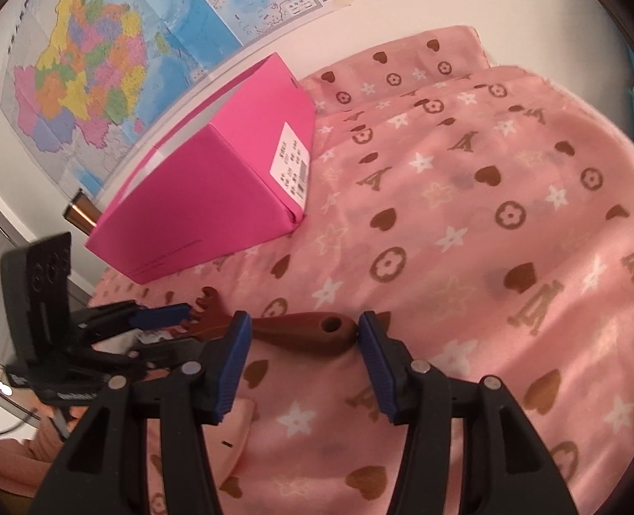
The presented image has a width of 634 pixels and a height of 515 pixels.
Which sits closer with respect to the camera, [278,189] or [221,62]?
[278,189]

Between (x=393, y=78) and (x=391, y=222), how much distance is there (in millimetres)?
261

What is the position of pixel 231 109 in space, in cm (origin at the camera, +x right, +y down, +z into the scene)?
(-5.6, -9.9, 14.6)

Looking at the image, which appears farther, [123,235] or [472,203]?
[123,235]

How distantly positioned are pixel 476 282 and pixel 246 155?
0.150m

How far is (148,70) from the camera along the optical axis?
0.940ft

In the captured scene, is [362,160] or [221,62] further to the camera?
[221,62]

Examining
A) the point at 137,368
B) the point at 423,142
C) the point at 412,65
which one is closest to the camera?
the point at 137,368

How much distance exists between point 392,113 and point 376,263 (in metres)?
0.191

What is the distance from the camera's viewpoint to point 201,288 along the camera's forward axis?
22.4cm

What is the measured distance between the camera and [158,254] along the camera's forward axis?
0.242 m

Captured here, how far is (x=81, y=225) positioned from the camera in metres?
0.423

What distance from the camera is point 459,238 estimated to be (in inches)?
4.87

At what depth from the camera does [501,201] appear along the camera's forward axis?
12.0cm

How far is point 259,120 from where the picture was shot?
175 mm

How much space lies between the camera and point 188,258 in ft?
0.805

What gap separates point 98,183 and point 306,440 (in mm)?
770

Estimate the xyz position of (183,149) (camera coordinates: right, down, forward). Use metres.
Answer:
(-0.085, -0.069, 0.139)

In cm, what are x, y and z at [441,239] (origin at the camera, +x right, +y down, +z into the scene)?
(6.8, -1.0, 13.0)

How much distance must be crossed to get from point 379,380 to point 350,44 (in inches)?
15.44

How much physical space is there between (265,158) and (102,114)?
50.6 cm

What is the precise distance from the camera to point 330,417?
0.100 metres

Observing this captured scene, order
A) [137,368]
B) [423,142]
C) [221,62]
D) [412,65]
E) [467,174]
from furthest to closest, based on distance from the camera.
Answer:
[221,62] → [412,65] → [423,142] → [467,174] → [137,368]
